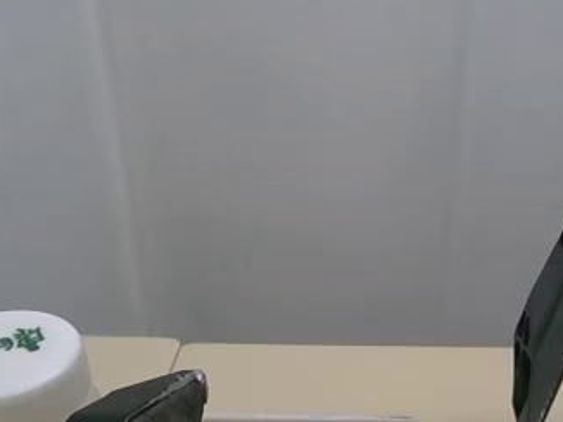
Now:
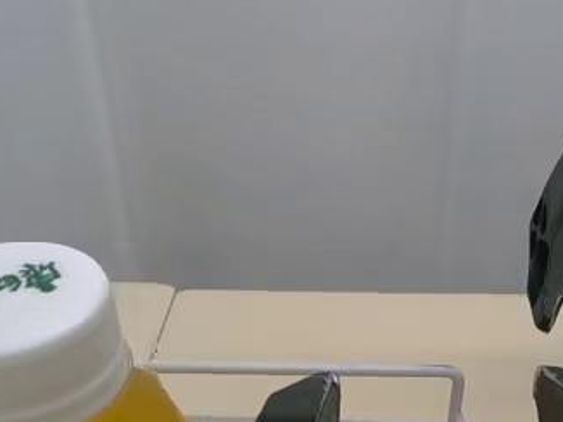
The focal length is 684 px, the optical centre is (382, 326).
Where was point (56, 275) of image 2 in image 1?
[40, 338]
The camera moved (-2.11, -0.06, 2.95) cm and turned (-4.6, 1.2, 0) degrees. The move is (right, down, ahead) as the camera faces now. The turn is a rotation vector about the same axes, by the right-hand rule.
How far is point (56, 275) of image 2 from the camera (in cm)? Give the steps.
Match in image 1: (40, 338)
Lens distortion: small
Without the rotation = (40, 338) rotated by (4.6, -1.2, 0) degrees = (21, 283)
Shift in x = 21 - 56 = -35 px
Pixels from centre = 21 - 382 = -361 px
Depth = (focal length * move right - pixels from centre * move ahead) / shift = (684 * (-2.11) - (-361) * 2.95) / (-35) = (-1443.24 - (-1064.95)) / (-35) = -378.29 / (-35) = 10.8 cm
